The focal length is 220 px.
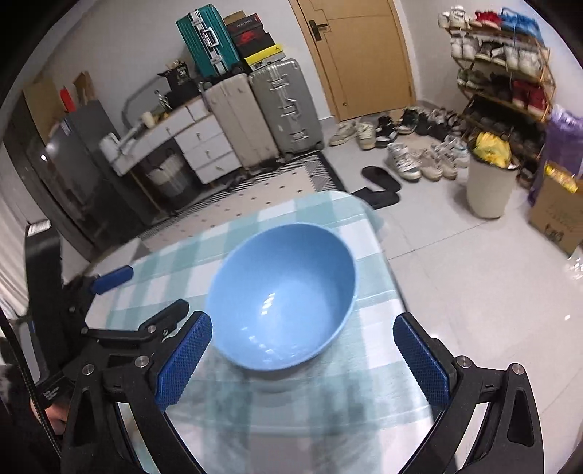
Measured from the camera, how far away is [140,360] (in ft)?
0.21

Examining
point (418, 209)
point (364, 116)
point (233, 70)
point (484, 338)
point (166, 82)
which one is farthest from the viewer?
point (364, 116)

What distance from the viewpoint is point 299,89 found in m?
1.18

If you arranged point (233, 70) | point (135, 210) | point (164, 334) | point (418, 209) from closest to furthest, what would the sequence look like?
point (164, 334), point (418, 209), point (233, 70), point (135, 210)

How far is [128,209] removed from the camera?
5.037 ft

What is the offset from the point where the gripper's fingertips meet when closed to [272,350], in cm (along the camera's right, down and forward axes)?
(-3.6, 7.8, 11.5)

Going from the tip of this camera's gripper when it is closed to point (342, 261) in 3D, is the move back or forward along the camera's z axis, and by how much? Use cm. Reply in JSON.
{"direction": "forward", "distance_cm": 10.6}

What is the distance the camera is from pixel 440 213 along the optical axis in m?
0.85

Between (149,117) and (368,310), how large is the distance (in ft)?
5.94

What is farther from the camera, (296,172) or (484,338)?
(296,172)

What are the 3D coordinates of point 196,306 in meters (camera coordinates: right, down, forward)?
(-0.185, 0.094, 0.355)

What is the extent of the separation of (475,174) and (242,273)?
92.6 centimetres

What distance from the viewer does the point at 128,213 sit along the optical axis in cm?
157.0

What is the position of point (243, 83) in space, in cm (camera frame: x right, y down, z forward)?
(-37.5, -108.9, 110.0)

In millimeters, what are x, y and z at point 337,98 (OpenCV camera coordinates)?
(321, -1395, 1663)

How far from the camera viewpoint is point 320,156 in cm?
147.4

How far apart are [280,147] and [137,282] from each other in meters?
1.37

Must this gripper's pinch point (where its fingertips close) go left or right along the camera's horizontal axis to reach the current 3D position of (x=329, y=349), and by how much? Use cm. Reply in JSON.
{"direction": "right", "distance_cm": 3.1}

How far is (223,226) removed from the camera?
47.7cm

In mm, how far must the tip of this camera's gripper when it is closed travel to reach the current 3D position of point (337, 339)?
145

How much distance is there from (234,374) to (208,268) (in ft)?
0.71

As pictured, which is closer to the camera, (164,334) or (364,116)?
(164,334)

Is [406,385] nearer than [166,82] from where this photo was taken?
Yes

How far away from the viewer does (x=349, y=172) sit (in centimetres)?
123.9

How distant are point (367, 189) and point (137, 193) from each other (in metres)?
1.94

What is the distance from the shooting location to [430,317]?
62.1 cm

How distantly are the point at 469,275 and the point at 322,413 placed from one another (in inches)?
29.28
